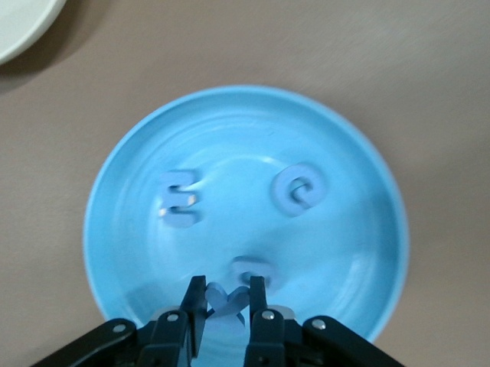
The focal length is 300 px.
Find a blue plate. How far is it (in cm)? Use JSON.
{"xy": [334, 256], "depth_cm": 20.0}
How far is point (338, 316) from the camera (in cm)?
19.8
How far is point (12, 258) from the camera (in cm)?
22.1
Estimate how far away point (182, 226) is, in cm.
20.4
